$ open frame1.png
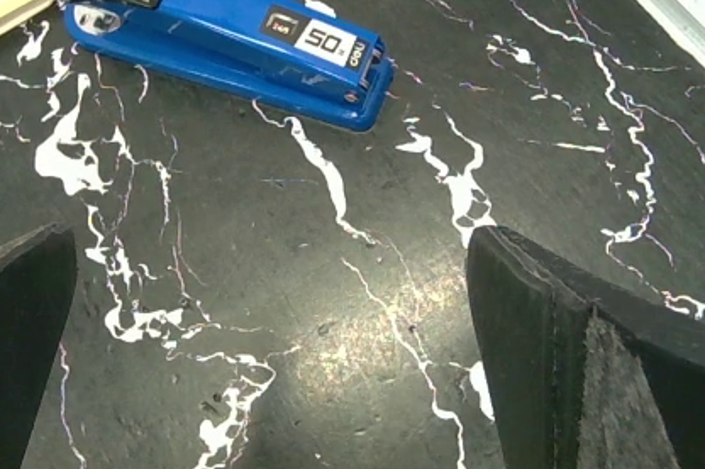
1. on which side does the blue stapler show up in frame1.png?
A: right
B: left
B
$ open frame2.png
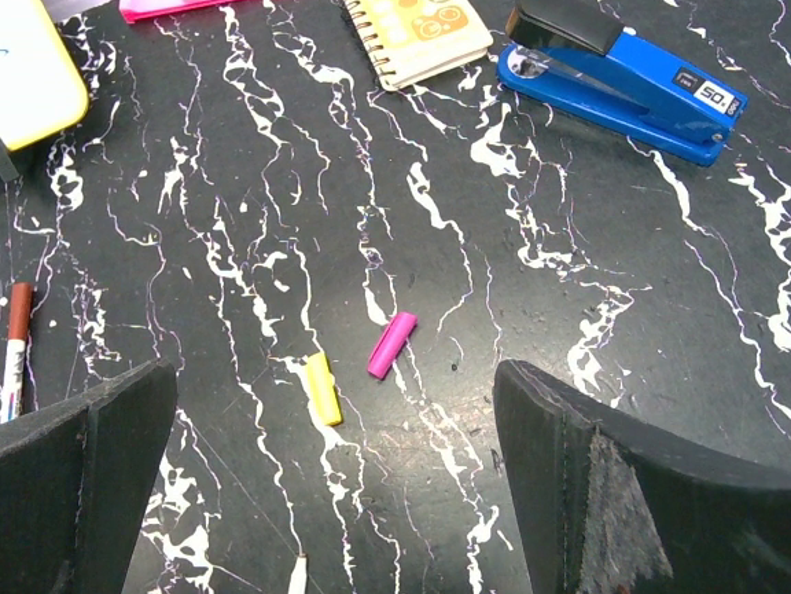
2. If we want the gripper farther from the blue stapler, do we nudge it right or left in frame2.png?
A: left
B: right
A
